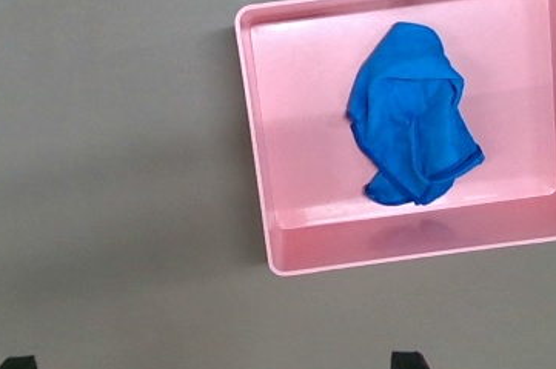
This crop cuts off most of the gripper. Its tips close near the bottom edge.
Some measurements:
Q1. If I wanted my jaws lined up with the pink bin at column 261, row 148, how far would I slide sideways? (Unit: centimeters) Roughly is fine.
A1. right by 2 centimeters

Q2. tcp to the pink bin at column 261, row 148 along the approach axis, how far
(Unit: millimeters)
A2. 404 millimeters

